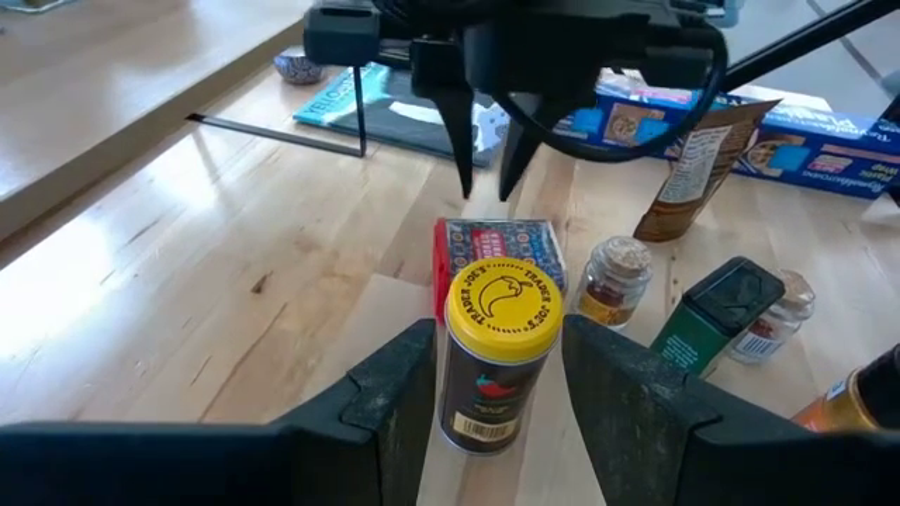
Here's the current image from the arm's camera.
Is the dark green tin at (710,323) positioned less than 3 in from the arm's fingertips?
No.

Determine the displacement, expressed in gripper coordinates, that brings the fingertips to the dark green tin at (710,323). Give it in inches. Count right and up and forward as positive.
4.7, -2.2, 4.2

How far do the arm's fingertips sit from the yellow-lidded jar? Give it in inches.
2.8

